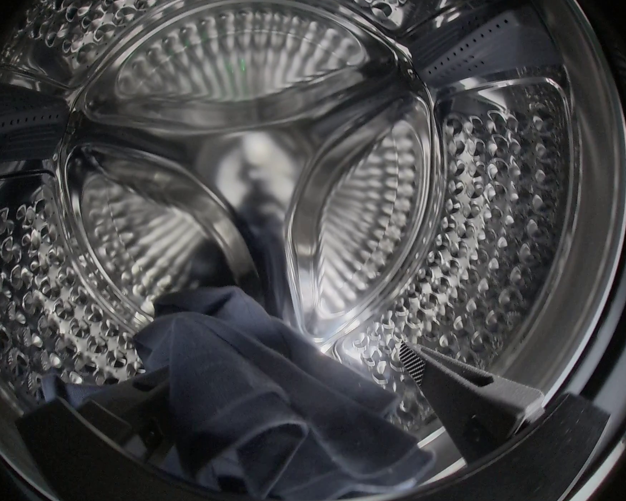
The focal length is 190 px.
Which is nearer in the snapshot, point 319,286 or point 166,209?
point 166,209

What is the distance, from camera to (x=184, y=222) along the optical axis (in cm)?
16.4

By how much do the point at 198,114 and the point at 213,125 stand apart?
1.8cm

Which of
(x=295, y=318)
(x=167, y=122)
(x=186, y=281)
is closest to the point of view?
(x=167, y=122)

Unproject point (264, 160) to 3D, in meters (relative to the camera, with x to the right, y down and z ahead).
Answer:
(-0.045, -0.084, 0.159)

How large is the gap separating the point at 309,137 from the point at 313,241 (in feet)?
0.35

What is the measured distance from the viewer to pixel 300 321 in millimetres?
226

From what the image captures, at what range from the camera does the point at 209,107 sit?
0.13 m

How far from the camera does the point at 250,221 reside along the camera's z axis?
17.3 cm

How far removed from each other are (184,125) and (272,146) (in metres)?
0.09

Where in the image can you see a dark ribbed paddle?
(482, 44)

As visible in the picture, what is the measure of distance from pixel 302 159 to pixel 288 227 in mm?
67

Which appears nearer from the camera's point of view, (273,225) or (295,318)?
(273,225)

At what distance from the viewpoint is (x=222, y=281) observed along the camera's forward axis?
191mm

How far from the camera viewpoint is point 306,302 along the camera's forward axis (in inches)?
8.70

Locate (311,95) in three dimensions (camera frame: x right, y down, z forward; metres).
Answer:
(-0.001, -0.149, 0.147)

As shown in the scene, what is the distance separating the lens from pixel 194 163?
0.15m

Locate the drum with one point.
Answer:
(510, 191)

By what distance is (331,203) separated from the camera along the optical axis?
0.20 meters
